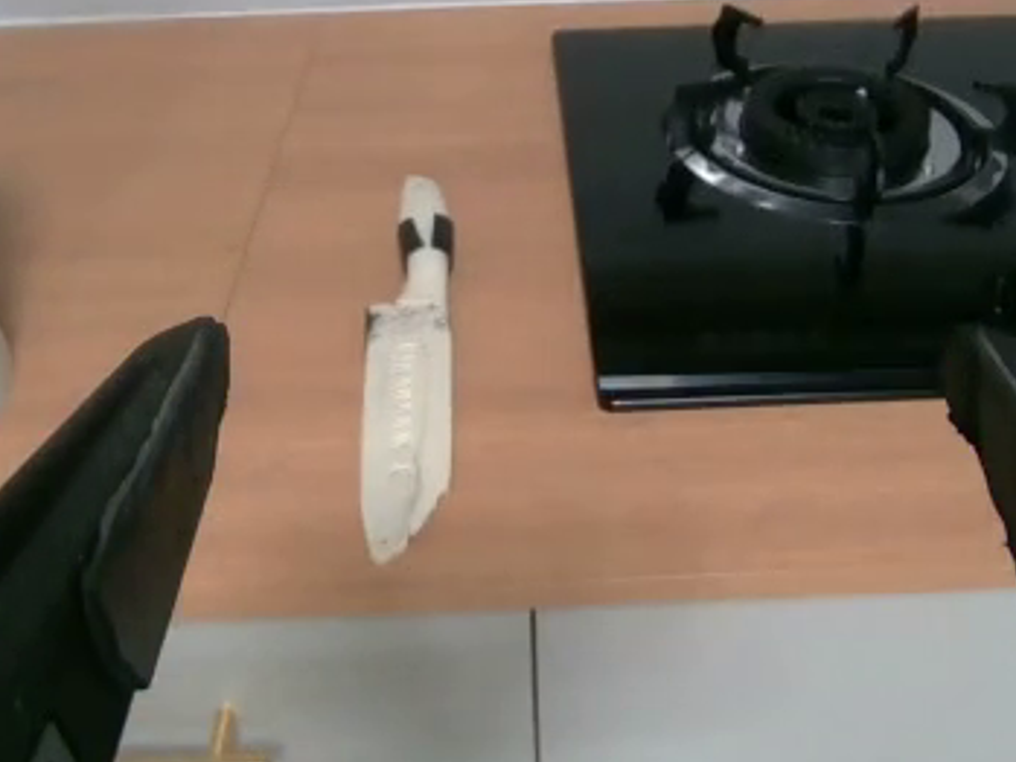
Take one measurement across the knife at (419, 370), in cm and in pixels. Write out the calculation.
True size ≈ 3.7 cm
Edges: (365, 370), (452, 370)
Apparent size = 452 - 365 = 87 px
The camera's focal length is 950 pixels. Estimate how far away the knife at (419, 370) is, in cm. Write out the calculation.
Depth = focal length × true size / apparent size = 950 × 3.7 / 87 = 40.4 cm
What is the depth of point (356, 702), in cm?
42.2
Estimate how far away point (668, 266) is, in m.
0.459
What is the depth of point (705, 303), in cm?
44.2
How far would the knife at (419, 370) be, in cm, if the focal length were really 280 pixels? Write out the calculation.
Depth = focal length × true size / apparent size = 280 × 3.7 / 87 = 11.9 cm
